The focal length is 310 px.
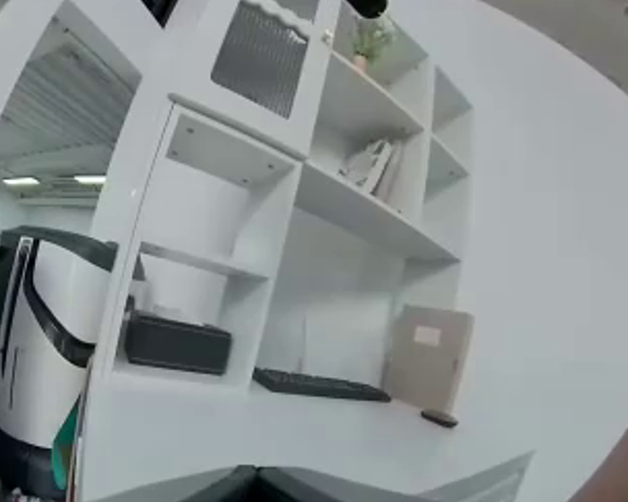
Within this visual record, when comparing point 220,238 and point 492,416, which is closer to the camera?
point 492,416

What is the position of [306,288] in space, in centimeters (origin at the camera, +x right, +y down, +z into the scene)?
(-2.6, 14.4, 122.3)

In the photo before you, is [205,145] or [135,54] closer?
[205,145]

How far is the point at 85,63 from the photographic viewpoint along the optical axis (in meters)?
1.94

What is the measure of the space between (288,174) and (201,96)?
23.7 centimetres

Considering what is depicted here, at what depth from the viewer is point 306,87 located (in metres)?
0.69

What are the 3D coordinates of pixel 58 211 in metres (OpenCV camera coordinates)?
(-4.767, -0.984, 4.813)

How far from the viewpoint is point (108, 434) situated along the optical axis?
239 mm

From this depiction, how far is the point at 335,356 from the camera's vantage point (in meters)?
0.98

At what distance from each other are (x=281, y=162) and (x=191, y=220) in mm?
890

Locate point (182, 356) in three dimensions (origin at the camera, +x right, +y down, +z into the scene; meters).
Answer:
(-0.263, 0.210, 0.565)

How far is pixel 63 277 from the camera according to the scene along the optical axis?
891mm

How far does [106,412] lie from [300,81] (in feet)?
2.38

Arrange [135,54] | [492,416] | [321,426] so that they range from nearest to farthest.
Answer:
1. [321,426]
2. [492,416]
3. [135,54]

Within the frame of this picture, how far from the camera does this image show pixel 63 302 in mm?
872

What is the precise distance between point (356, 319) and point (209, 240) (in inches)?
28.53

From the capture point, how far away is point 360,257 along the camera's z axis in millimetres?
1252

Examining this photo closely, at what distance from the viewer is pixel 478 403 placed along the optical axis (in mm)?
870

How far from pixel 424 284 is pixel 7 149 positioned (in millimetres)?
5837

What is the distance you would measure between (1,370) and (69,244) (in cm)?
58.5

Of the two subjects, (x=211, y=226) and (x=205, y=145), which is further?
(x=211, y=226)

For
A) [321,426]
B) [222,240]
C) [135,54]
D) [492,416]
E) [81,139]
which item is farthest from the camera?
[81,139]

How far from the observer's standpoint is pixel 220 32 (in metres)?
0.57
